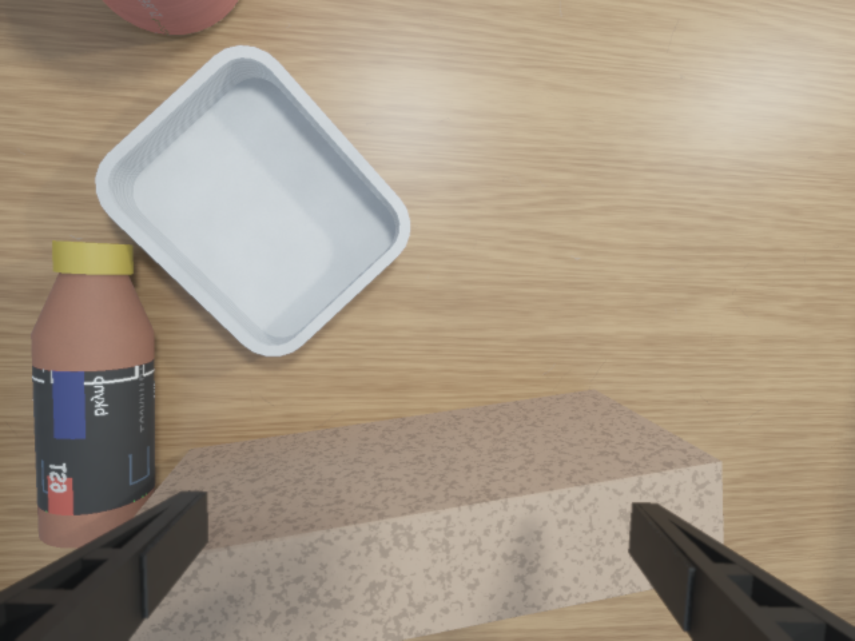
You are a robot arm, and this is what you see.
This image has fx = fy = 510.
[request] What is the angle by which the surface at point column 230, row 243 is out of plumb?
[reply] 90 degrees
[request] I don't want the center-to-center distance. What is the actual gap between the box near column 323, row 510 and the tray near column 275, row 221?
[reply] 4.8 cm
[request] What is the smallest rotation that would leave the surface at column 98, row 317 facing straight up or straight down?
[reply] 34 degrees
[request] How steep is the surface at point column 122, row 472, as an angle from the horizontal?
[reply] 47 degrees
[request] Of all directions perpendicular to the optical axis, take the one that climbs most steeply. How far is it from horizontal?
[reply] 11 degrees
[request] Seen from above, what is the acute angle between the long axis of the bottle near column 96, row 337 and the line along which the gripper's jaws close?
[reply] 88 degrees
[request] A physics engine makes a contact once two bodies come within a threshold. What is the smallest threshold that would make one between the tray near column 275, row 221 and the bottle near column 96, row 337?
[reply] 0.5 cm
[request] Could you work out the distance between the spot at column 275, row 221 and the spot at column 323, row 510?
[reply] 14.1 cm
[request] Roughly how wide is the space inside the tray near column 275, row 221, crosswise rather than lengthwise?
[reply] 8.9 cm
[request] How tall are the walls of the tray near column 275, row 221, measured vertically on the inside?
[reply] 2.5 cm
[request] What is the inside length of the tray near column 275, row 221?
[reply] 10.5 cm
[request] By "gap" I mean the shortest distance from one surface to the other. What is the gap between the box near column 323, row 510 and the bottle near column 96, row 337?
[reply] 1.1 cm
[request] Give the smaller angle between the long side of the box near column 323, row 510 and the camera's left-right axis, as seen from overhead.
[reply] 6 degrees
